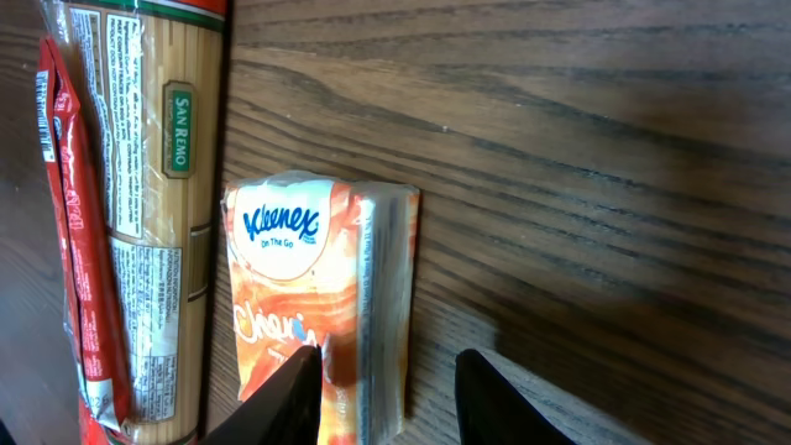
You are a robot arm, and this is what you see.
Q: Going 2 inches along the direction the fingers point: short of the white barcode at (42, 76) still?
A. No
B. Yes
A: B. Yes
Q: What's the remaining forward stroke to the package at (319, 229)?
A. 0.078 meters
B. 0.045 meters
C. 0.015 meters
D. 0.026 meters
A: C. 0.015 meters
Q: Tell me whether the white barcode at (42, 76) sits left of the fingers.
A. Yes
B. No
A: A. Yes
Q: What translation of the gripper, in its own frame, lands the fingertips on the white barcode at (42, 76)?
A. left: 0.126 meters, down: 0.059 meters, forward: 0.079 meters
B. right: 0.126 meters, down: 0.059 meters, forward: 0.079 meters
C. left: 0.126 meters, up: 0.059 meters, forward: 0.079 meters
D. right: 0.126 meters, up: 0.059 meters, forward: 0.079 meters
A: C. left: 0.126 meters, up: 0.059 meters, forward: 0.079 meters
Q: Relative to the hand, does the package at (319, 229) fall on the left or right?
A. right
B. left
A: B. left
